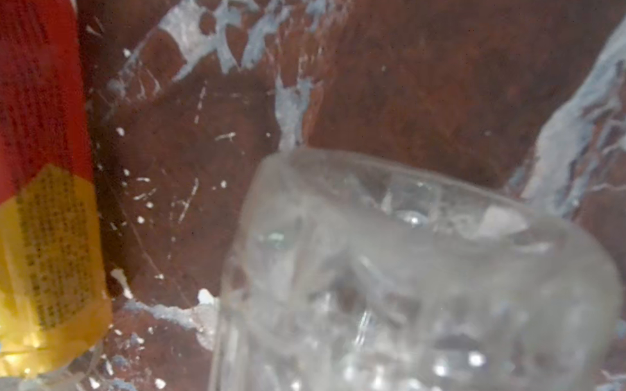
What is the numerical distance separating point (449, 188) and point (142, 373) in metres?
0.11

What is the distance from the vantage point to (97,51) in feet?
0.41

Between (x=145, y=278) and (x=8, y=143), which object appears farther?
(x=145, y=278)

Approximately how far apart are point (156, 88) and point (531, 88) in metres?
0.09

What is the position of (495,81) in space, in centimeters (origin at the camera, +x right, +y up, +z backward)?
(4.0, 2.3, -9.8)

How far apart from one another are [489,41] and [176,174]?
3.35 inches

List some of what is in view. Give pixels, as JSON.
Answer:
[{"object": "clear unlabelled white-capped bottle", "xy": [391, 352]}]

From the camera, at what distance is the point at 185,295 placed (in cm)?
13.1

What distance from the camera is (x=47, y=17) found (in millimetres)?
103

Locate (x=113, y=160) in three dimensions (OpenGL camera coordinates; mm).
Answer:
(-58, 9, -130)

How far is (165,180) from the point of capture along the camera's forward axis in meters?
0.13

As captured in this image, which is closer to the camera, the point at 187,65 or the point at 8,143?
the point at 8,143

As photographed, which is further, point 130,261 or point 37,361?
point 130,261

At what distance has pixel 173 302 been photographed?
132 millimetres

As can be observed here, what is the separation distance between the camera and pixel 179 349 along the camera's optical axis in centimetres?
13.5

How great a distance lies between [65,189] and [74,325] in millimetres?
33

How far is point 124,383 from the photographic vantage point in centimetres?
14.4

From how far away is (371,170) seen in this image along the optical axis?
0.351 ft
